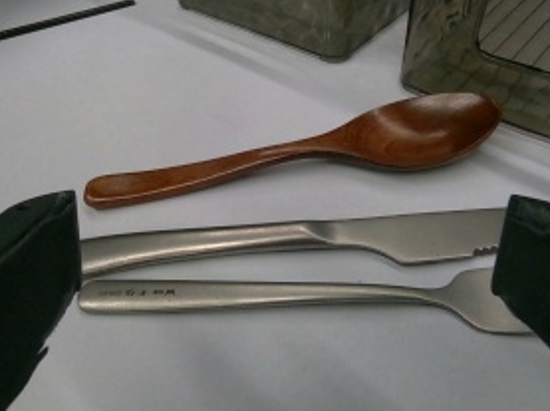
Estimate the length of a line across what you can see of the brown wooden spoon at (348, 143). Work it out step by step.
Physical span: about 17.8 cm
Opposite edges: (89, 180), (498, 122)
Span in pixels = sqrt((498 - 89)^2 + (180 - 122)^2) = 413 px
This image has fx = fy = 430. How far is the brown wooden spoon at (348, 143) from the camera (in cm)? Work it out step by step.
Distance from the camera = focal length * physical span / span in pixels = 430 * 17.8 / 413 = 18.5 cm
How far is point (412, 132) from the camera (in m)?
0.183
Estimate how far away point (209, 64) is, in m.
0.263
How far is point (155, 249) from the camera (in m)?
0.170
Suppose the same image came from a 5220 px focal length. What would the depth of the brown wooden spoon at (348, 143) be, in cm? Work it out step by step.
Distance from the camera = focal length * physical span / span in pixels = 5220 * 17.8 / 413 = 225.0 cm
